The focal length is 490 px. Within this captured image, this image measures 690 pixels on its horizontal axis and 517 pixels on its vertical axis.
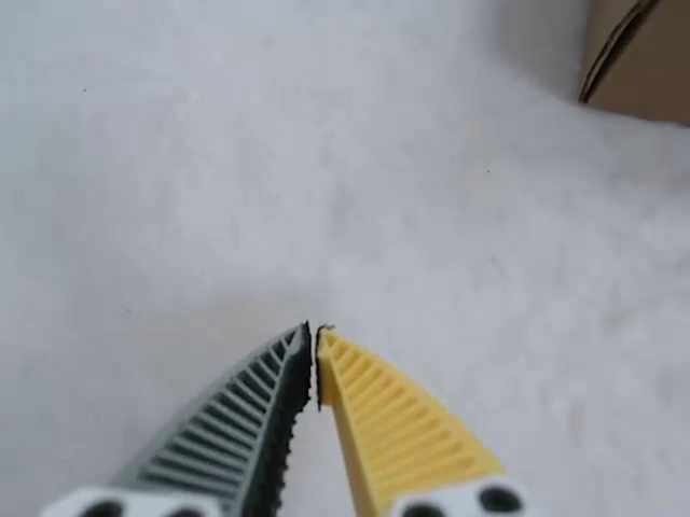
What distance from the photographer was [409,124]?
0.175 m

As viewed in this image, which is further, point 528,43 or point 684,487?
point 528,43

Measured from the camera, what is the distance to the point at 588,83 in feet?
0.539

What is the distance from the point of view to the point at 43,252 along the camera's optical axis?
0.171 meters

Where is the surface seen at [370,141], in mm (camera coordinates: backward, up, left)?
(-174, 43, -9)

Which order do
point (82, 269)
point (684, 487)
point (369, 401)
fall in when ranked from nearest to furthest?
point (369, 401), point (684, 487), point (82, 269)

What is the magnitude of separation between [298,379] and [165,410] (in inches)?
2.41

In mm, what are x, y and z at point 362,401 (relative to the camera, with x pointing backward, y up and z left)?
(-104, -30, -4)

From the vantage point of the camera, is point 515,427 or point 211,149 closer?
point 515,427

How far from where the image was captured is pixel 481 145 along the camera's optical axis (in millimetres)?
170

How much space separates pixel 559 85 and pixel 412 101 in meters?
0.052

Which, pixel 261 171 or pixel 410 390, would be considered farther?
pixel 261 171

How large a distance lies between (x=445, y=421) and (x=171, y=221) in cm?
11.9

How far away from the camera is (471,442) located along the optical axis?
0.298 ft

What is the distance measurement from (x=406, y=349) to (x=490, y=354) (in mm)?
25

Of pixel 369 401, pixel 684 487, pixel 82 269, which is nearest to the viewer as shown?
pixel 369 401

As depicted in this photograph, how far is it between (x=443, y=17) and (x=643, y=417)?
0.504 feet

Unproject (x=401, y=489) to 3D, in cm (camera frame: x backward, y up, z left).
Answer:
(-8.2, -3.9, -0.9)

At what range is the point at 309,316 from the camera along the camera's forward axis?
0.517ft

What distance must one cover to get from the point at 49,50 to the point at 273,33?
0.092 meters

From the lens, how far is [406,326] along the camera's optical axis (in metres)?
0.154

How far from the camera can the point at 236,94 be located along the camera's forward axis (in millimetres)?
184

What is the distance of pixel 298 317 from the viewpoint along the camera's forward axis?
0.518 ft
